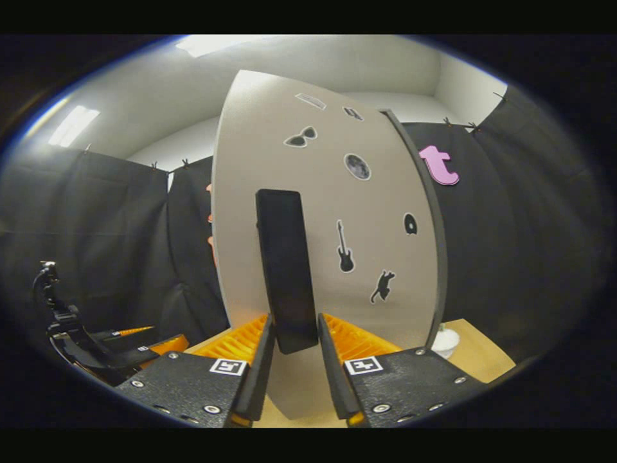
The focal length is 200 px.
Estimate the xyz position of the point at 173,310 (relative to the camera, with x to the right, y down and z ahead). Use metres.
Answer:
(-0.754, 0.487, 0.795)

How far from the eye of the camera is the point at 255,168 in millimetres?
161

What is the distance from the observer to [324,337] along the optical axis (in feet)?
0.336

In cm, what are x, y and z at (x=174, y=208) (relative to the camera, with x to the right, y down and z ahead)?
(-74.9, -16.6, 89.6)

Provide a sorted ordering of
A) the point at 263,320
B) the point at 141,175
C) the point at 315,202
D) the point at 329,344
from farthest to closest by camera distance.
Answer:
1. the point at 141,175
2. the point at 315,202
3. the point at 263,320
4. the point at 329,344

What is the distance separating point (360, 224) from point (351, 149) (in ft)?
0.392

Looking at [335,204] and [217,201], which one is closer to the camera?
[217,201]

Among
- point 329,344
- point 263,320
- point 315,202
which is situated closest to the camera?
point 329,344

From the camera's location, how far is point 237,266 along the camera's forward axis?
0.457 feet

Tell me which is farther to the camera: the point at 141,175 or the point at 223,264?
the point at 141,175

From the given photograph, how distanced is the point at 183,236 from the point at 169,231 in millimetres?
98

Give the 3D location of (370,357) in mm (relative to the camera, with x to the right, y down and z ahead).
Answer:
(31, 64, 67)

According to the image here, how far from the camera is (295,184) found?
0.180 m

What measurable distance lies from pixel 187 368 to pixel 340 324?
4.09 inches

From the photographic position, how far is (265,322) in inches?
4.93

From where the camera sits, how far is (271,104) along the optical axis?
187 millimetres

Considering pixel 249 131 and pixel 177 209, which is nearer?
pixel 249 131

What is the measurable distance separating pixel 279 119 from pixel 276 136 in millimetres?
35

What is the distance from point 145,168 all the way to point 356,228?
4.523ft

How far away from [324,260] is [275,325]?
82 millimetres

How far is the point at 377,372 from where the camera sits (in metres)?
0.054

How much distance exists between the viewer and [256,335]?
10.3 centimetres

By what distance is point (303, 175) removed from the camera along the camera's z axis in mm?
187
